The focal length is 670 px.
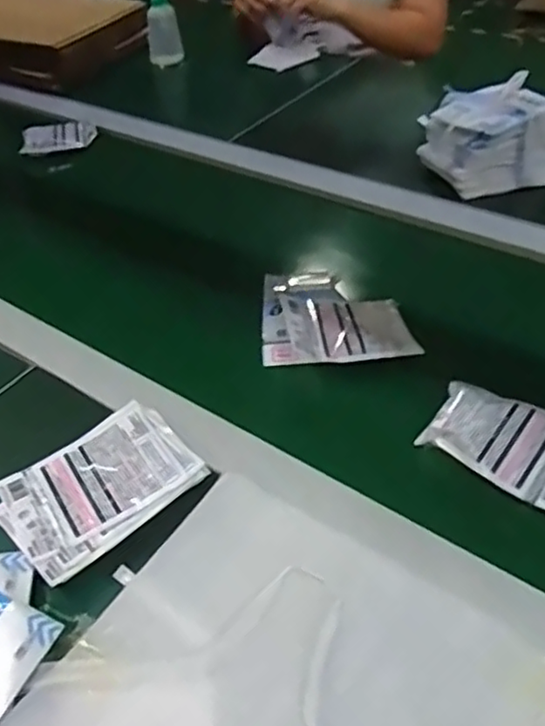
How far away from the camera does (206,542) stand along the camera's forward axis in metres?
0.50

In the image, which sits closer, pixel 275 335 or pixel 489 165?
pixel 275 335

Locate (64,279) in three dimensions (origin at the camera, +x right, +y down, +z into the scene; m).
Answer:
(-0.433, -0.174, 1.357)

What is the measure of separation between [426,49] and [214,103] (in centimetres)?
43.6

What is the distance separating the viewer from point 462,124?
0.85 meters

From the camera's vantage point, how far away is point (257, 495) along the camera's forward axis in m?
0.52

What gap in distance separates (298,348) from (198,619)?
0.28 metres

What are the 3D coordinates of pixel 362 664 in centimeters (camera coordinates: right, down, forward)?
(5.9, 20.0, 44.5)

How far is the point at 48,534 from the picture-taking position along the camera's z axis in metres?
0.50

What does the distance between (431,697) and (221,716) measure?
134 mm

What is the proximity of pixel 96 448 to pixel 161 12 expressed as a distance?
100.5 cm

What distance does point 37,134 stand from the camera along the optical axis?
1052 millimetres

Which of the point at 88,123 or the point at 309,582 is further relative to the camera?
the point at 88,123

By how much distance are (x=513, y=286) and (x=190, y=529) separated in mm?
491

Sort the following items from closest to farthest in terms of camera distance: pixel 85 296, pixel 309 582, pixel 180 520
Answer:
pixel 309 582 → pixel 180 520 → pixel 85 296

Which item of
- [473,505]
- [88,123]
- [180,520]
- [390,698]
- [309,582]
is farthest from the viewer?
[88,123]

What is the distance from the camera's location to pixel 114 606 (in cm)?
47.7

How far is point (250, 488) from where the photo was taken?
1.728 ft

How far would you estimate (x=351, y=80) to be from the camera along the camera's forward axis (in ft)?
4.28

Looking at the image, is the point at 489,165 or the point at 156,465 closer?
the point at 156,465

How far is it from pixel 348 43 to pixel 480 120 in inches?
23.11

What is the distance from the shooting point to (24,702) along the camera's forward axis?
42.6 cm

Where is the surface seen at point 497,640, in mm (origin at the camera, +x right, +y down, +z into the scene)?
(149, 185, 454)
